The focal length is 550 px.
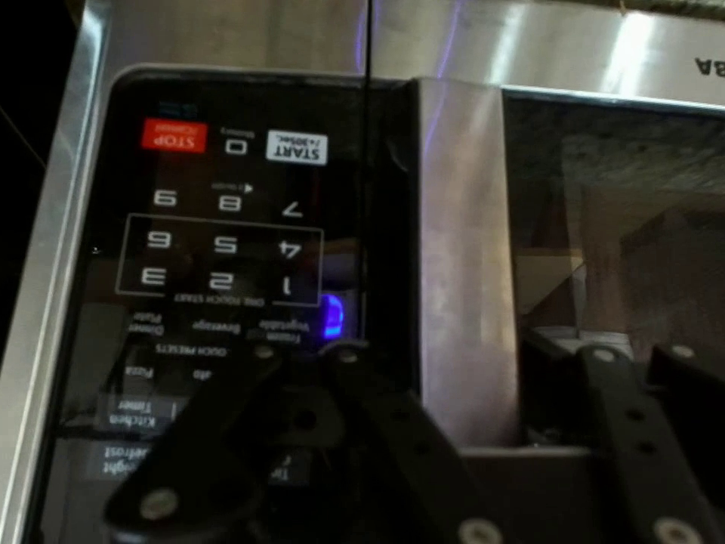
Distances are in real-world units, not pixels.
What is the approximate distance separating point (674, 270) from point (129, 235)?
0.609 ft

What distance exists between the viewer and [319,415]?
4.59 inches

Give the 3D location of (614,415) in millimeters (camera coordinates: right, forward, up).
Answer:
(44, 99, -25)

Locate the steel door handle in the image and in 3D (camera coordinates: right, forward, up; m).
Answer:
(465, 249), at (0.026, 0.141, 0.006)

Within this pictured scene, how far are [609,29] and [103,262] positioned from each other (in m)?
0.200

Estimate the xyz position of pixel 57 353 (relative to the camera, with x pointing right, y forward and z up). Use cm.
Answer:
(-8.5, 15.2, -2.3)

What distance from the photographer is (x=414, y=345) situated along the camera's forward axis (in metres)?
0.133

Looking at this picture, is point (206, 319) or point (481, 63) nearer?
point (206, 319)

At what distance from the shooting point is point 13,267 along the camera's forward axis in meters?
0.324

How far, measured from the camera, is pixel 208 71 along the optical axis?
0.611 ft

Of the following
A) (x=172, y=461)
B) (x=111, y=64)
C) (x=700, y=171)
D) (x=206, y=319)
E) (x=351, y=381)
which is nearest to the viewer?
(x=172, y=461)

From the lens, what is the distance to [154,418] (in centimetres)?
15.0

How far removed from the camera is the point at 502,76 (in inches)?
7.89

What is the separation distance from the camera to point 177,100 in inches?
7.23

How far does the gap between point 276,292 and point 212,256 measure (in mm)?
23

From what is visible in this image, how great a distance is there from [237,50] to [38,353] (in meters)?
0.116

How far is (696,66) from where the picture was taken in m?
0.215

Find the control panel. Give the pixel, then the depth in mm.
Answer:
(220, 249), 170 mm

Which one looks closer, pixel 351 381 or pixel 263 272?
pixel 351 381
